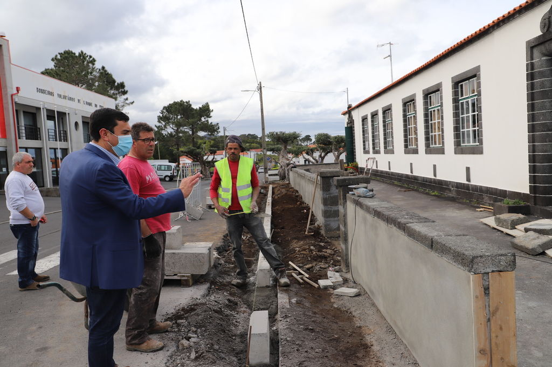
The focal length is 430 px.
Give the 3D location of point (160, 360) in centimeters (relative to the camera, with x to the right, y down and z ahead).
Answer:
(-98, 152, 367)

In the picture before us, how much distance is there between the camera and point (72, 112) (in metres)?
31.2

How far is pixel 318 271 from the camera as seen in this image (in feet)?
20.9

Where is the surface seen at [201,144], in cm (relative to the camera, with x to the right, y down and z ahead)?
(-865, -459, 5003)

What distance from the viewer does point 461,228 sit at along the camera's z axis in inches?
309

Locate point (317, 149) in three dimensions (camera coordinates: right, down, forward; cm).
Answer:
(327, -273, 3397)

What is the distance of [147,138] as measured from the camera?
4035 mm

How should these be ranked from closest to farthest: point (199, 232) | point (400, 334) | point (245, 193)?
point (400, 334)
point (245, 193)
point (199, 232)

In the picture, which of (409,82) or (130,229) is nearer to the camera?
(130,229)

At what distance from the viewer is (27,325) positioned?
4543mm

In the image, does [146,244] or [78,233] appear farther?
[146,244]

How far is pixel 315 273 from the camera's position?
6270 millimetres

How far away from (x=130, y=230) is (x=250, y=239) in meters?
7.46

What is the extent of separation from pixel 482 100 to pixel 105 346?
10.3m

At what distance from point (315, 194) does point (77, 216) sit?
740cm

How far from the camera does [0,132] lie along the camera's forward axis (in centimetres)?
2336

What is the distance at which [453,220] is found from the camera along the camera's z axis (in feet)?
28.8

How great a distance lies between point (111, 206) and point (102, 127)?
2.02 ft

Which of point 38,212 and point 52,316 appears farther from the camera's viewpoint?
point 38,212

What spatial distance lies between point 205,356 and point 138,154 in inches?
76.7

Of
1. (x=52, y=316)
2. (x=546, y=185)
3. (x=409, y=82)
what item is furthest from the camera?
(x=409, y=82)

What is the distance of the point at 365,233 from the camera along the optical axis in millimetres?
4887

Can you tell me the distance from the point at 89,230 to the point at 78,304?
9.32ft
